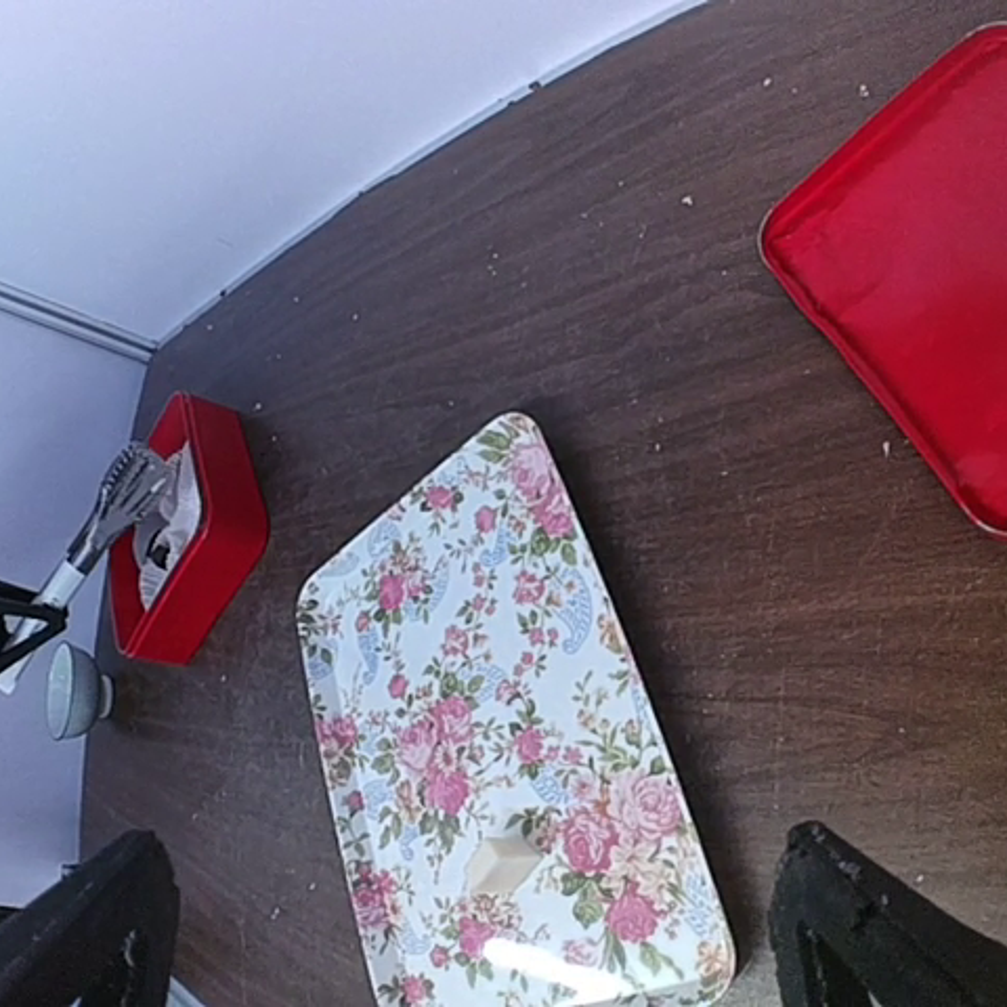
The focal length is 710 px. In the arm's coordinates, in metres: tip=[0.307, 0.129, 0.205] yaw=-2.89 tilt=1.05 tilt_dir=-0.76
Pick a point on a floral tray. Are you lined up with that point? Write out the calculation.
Floral tray: at (481, 703)
Where the gripper would land if lowered straight down: (835, 799)
Offset right in the image ≈ -0.168 m
Offset up in the image ≈ 0.060 m
Image right, in the arm's axes = (cos(yaw), sin(yaw)) = (cos(-2.89), sin(-2.89)) = (-0.969, -0.249)
Image up, in the arm's axes = (-sin(yaw), cos(yaw)) = (0.249, -0.969)
Move = offset right · image right + offset up · image up = -0.168 · (-0.969, -0.249) + 0.060 · (0.249, -0.969) = (0.178, -0.016) m
Goal = tip + move = (0.307, 0.129) + (0.178, -0.016) = (0.485, 0.113) m
Length of the move = √(0.178² + (-0.016)²) = 0.179 m
Lined up (within 0.02 m)? 0.179 ≥ 0.02, so no
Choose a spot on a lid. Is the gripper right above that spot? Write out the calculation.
Lid: at (947, 246)
Where the gripper would land if lowered straight down: (835, 799)
Offset right in the image ≈ 0.099 m
Offset up in the image ≈ 0.201 m
Image right, in the arm's axes = (cos(yaw), sin(yaw)) = (cos(-2.89), sin(-2.89)) = (-0.969, -0.249)
Image up, in the arm's axes = (-sin(yaw), cos(yaw)) = (0.249, -0.969)
Move = offset right · image right + offset up · image up = 0.099 · (-0.969, -0.249) + 0.201 · (0.249, -0.969) = (-0.046, -0.219) m
Goal = tip + move = (0.307, 0.129) + (-0.046, -0.219) = (0.261, -0.090) m
Length of the move = √((-0.046)² + (-0.219)²) = 0.224 m
Lined up (within 0.02 m)? 0.224 ≥ 0.02, so no
